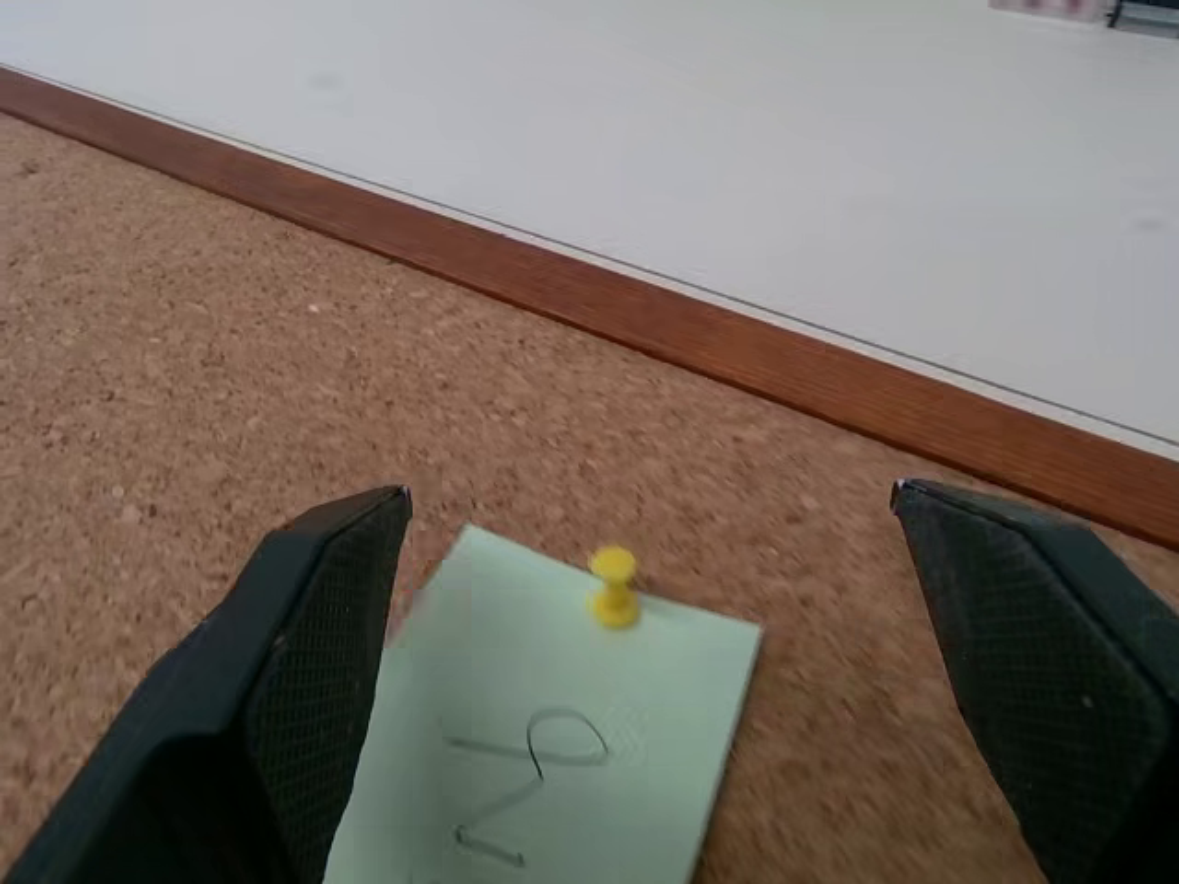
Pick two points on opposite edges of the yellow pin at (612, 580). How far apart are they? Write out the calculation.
True size ≈ 1.4 cm
Edges: (611, 545), (615, 628)
Size in the image = √((615 − 611)² + (628 − 545)²) = 83 px
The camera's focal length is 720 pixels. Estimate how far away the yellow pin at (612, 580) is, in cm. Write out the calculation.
Depth = focal length × true size / size in the image = 720 × 1.4 / 83 = 12.1 cm
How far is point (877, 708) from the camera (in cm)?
10.1
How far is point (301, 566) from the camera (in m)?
0.072
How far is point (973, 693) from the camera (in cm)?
8.3
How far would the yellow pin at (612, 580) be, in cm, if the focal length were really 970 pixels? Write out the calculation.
Depth = focal length × true size / size in the image = 970 × 1.4 / 83 = 16.4 cm
